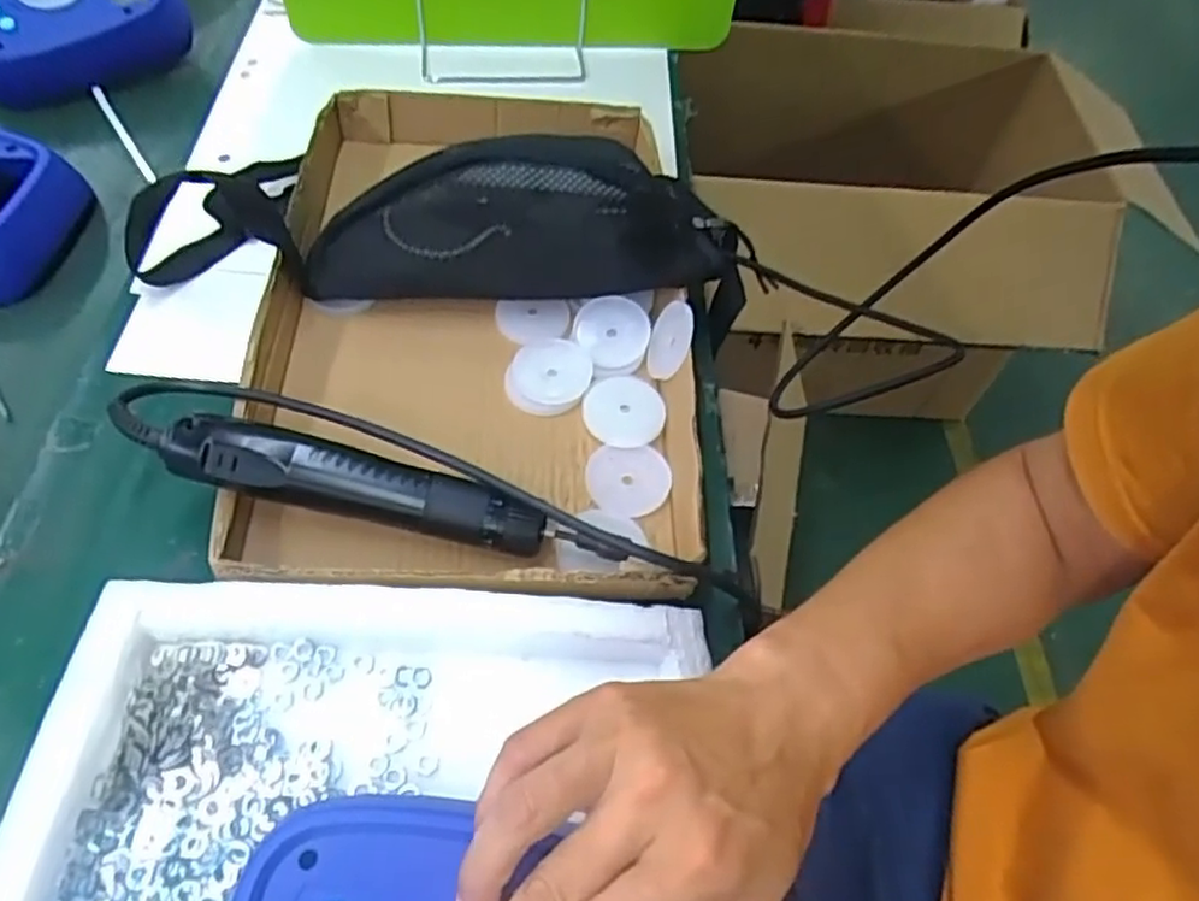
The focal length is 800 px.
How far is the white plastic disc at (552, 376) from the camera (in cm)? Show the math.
Opposite edges: (510, 370), (593, 370)
Real span ~ 5.4 cm
Span in pixels = 593 - 510 = 83 px
Depth = focal length * real span / span in pixels = 800 * 5.4 / 83 = 52.0 cm
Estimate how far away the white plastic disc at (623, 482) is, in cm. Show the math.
Opposite edges: (585, 481), (672, 481)
Real span ~ 5.3 cm
Span in pixels = 672 - 585 = 87 px
Depth = focal length * real span / span in pixels = 800 * 5.3 / 87 = 48.7 cm
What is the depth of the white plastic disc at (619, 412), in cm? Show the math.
Opposite edges: (581, 411), (665, 411)
Real span ~ 5.4 cm
Span in pixels = 665 - 581 = 84 px
Depth = focal length * real span / span in pixels = 800 * 5.4 / 84 = 51.4 cm
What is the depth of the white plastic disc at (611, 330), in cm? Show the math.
Opposite edges: (571, 334), (650, 334)
Real span ~ 5.4 cm
Span in pixels = 650 - 571 = 79 px
Depth = focal length * real span / span in pixels = 800 * 5.4 / 79 = 54.7 cm
